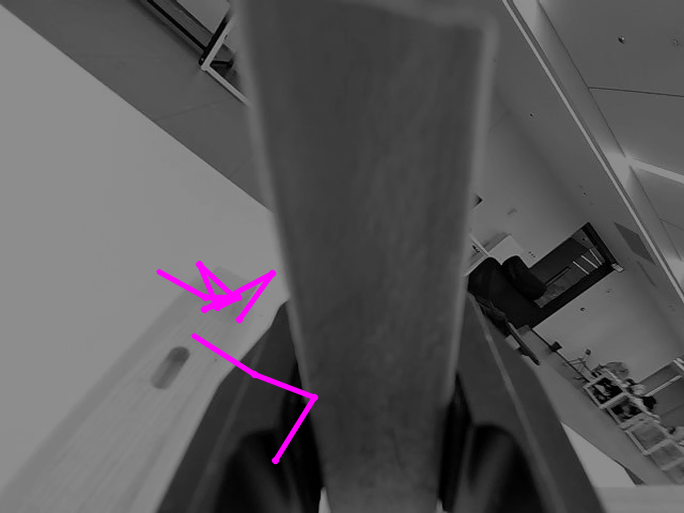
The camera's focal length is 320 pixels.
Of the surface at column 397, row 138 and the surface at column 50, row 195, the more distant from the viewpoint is the surface at column 50, row 195.
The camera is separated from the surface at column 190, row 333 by 26.3 cm.
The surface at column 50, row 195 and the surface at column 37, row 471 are 20.8 cm apart.
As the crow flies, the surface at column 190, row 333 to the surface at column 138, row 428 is 8.5 cm.
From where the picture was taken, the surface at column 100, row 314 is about 22.0 cm away.
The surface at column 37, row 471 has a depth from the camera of 14.6 cm.
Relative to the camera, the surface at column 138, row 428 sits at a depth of 19.0 cm.
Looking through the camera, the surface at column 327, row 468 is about 6.1 cm away.
